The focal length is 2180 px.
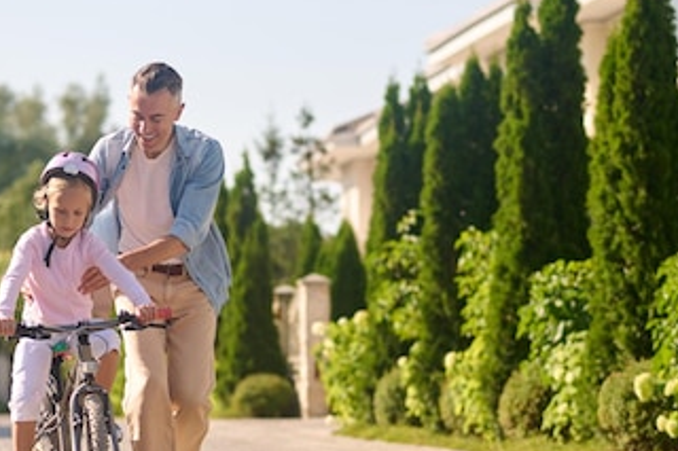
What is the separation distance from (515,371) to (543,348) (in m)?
1.42

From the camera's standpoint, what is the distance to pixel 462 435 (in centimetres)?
2544

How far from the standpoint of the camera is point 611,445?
64.8 ft

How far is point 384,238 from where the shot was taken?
32.1 metres

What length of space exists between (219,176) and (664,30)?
969 centimetres

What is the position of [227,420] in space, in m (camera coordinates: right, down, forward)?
(-2.09, 3.67, 40.90)

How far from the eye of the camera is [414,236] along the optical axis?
30804 millimetres

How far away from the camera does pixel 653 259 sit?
776 inches

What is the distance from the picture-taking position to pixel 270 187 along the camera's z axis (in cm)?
6372

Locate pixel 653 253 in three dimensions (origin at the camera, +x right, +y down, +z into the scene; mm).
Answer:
(2825, 250, 19721)

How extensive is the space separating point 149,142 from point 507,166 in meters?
12.7

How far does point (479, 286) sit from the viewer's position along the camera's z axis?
25.1 metres

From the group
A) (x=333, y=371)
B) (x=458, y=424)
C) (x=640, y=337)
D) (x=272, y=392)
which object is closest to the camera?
(x=640, y=337)

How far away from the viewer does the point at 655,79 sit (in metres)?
20.2

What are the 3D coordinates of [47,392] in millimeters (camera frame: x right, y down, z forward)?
(-1524, 875, 11314)

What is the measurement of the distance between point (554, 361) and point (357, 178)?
3917 cm

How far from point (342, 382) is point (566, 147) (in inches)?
335

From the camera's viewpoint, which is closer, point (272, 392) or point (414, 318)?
point (414, 318)

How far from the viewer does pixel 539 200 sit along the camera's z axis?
23372 mm

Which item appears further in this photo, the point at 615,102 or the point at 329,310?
the point at 329,310

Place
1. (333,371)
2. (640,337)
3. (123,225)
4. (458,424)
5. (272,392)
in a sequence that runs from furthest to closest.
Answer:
1. (272,392)
2. (333,371)
3. (458,424)
4. (640,337)
5. (123,225)

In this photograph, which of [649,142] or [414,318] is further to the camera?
[414,318]

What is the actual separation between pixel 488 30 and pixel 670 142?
2777 cm
